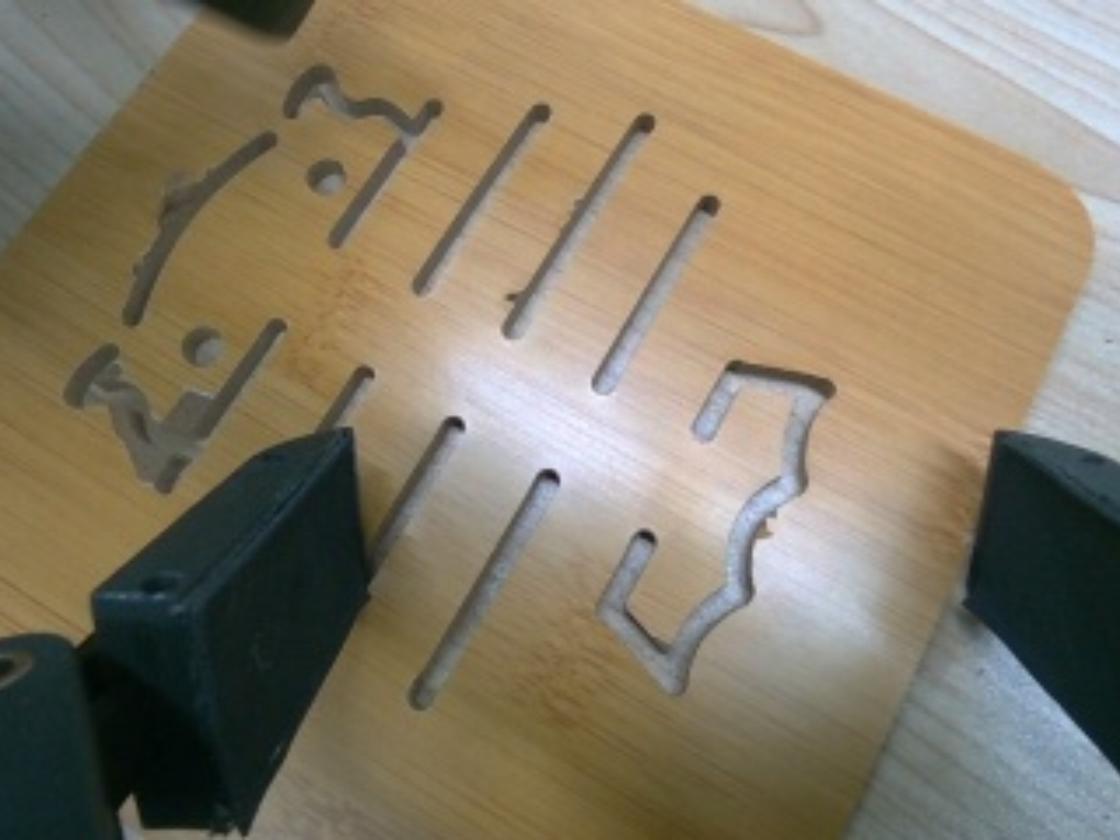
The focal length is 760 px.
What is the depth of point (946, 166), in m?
0.116
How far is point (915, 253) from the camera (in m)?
0.113
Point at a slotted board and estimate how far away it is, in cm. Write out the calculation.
Position in the image: (880, 274)
Edges: (29, 226), (929, 622)
Apparent size = sqrt((929 - 29)^2 + (622 - 226)^2) = 983 px
Actual size ≈ 14.2 cm
Distance = focal length * actual size / apparent size = 760 * 14.2 / 983 = 11.0 cm
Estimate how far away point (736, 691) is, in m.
0.097
